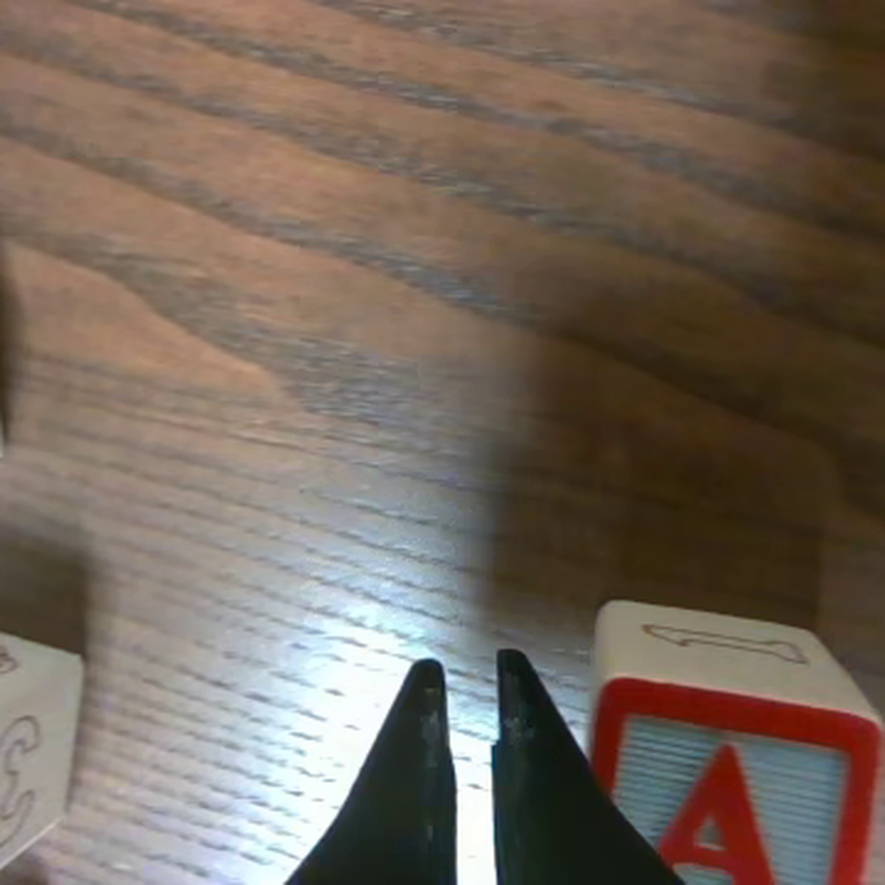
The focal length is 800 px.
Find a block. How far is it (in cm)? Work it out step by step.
Location: (738, 741)
Edge pixels: (590, 739), (882, 754)
Size in the image = sqrt((882 - 590)^2 + (754 - 739)^2) = 292 px
Real size ≈ 3.0 cm
Distance = focal length * real size / size in the image = 800 * 3.0 / 292 = 8.2 cm
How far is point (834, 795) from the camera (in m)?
0.082
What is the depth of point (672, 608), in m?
0.113
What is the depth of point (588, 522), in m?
0.115
